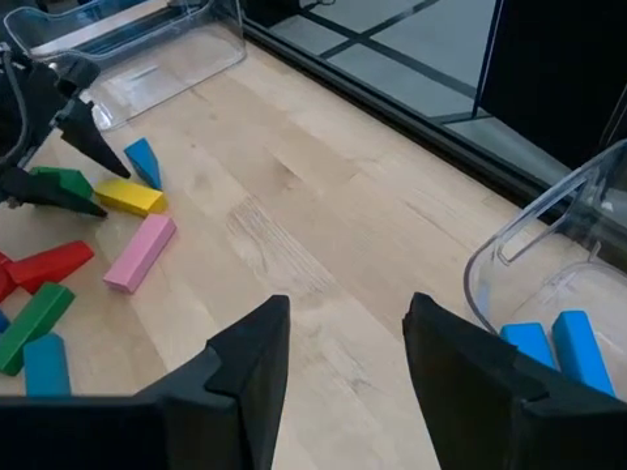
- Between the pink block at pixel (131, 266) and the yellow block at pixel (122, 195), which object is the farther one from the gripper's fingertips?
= yellow block
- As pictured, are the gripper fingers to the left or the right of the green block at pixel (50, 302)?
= right
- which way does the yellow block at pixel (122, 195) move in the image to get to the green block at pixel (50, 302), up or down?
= down
